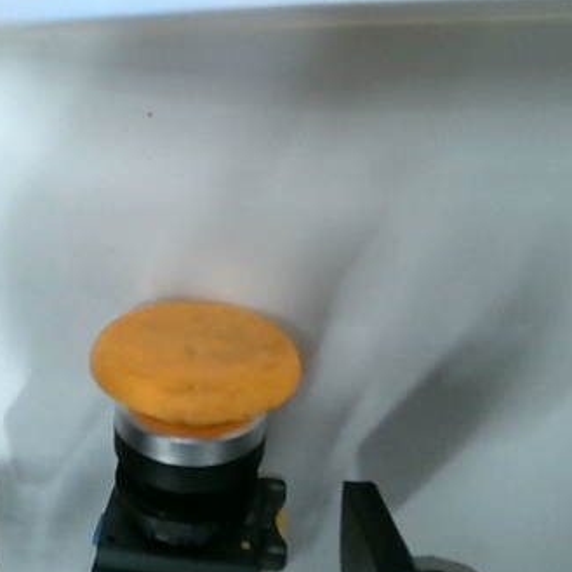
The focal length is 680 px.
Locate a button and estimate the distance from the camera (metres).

(193, 364), 0.12 m

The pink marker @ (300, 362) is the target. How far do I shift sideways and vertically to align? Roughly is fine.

I can't spot any pink marker.

